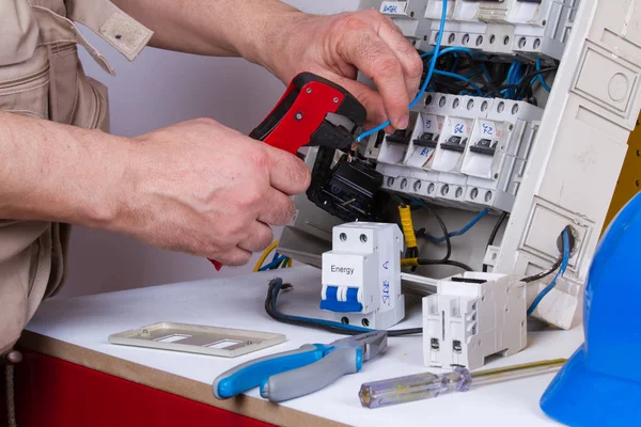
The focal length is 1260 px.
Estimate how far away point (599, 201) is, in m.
1.088
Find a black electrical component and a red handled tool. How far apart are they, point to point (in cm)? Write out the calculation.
Black electrical component: at (346, 188), depth ≈ 114.5 cm
Red handled tool: at (312, 117), depth ≈ 104.3 cm
Difference across the image ≈ 6.4 cm
Depth difference = 114.5 - 104.3 = 10.2 cm
Straight-line distance = √(difference across the image² + depth difference²) = √(6.4² + 10.2²) = 12.0 cm
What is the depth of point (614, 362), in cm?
84.2
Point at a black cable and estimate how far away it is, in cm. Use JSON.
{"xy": [318, 322], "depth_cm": 106.1}
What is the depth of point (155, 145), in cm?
98.8
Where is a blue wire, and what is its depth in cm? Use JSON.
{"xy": [556, 278], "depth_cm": 105.3}
